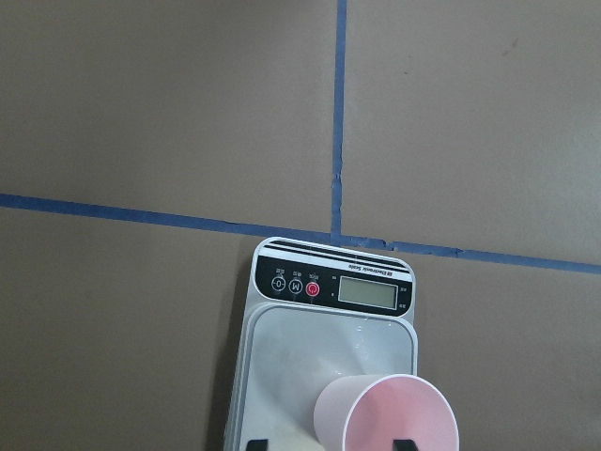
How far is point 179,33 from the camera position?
0.395m

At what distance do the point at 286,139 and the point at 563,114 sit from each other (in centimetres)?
34.3

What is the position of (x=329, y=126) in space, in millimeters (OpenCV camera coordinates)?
(27, -98, 420)

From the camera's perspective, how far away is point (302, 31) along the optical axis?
0.432 meters

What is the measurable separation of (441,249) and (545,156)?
0.181m

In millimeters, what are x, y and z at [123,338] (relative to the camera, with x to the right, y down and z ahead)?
(-135, 84, 333)

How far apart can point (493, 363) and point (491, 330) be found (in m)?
0.031

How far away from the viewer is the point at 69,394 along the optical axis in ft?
1.034

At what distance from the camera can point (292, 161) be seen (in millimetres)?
402

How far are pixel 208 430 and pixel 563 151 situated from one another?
0.474 metres

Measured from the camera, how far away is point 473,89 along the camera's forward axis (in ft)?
1.573

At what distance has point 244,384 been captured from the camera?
32.0cm

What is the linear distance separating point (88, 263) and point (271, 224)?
0.489ft

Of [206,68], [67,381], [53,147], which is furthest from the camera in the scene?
[206,68]

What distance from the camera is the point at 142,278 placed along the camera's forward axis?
0.345 metres

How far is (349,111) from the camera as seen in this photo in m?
0.429

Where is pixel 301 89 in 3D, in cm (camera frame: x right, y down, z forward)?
(0.1, -13.3, 41.9)

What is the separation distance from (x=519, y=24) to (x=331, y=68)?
0.260 meters

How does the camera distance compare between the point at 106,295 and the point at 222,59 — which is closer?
the point at 106,295

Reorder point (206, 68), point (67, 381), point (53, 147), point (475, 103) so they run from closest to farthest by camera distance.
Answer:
point (67, 381)
point (53, 147)
point (206, 68)
point (475, 103)

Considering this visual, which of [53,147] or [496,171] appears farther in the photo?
[496,171]

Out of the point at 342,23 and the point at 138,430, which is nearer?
the point at 138,430

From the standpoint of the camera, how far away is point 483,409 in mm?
406
